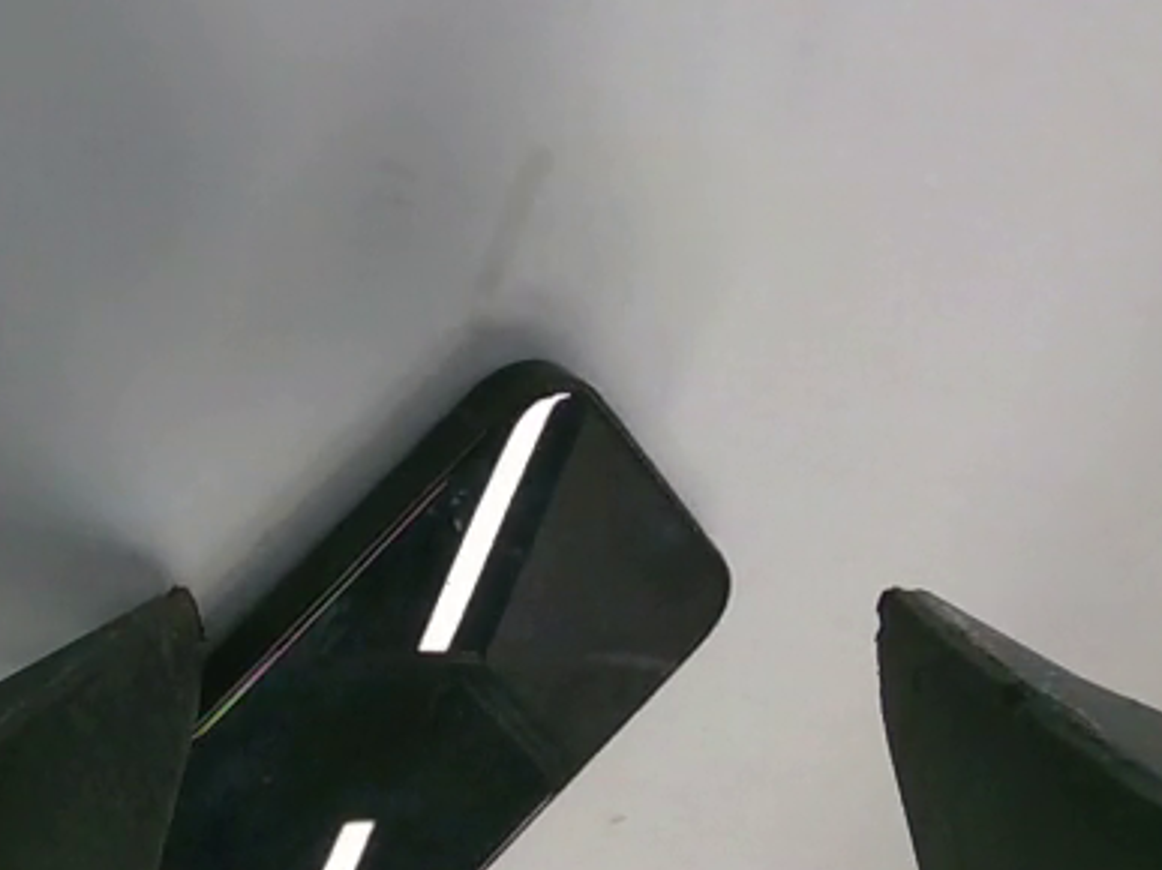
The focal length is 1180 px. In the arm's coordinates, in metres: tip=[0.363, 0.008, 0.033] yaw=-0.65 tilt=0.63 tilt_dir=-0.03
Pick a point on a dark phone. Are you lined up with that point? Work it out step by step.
Dark phone: pixel (496, 607)
Going straight down, the gripper lands at: (473, 561)
Gap right in the picture ~ 0.003 m
Gap up in the picture ~ -0.009 m
Picture right, in the arm's axes = (cos(yaw), sin(yaw)) = (cos(-0.65), sin(-0.65)) = (0.796, -0.605)
Picture up, in the arm's axes = (-sin(yaw), cos(yaw)) = (0.605, 0.796)
Move = gap right * picture right + gap up * picture up = 0.003 * (0.796, -0.605) + (-0.009) * (0.605, 0.796) = (-0.003, -0.009) m
Goal = tip + move = (0.363, 0.008) + (-0.003, -0.009) = (0.360, -0.001) m
Distance to move = sqrt((-0.003)**2 + (-0.009)**2) = 0.009 m
Lined up (within 0.02 m)? 0.009 < 0.02, so yes
